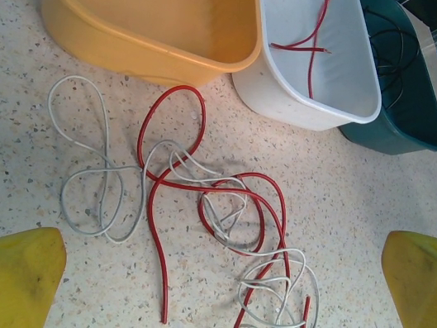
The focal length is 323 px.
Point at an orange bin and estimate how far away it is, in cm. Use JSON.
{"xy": [161, 55], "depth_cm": 20.5}
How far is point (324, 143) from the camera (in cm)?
37.1
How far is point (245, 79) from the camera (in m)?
0.29
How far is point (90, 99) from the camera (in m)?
0.23
